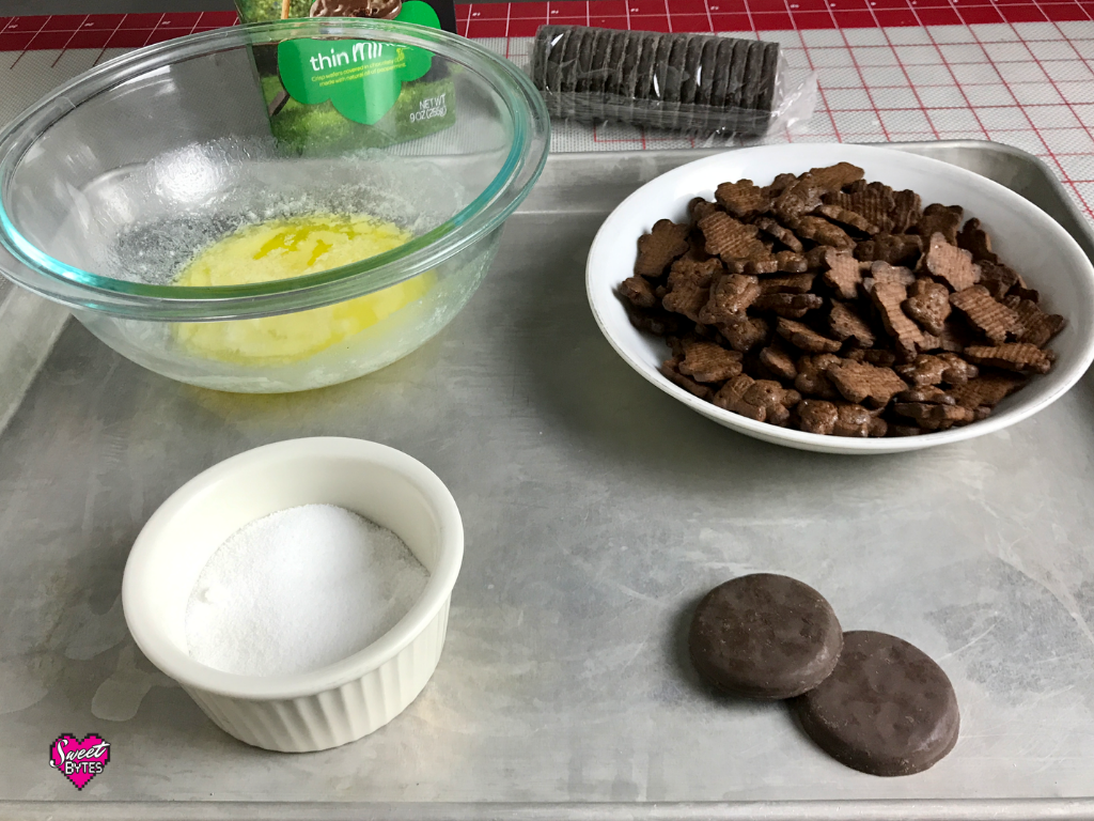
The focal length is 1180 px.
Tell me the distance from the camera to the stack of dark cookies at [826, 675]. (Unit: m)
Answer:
about 0.335 m
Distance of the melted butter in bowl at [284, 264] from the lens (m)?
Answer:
about 0.429 m
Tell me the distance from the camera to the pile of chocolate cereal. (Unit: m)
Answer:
about 0.405 m
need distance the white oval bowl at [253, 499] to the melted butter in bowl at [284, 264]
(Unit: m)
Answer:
about 0.109 m
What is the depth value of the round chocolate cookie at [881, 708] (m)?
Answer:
about 0.332 m
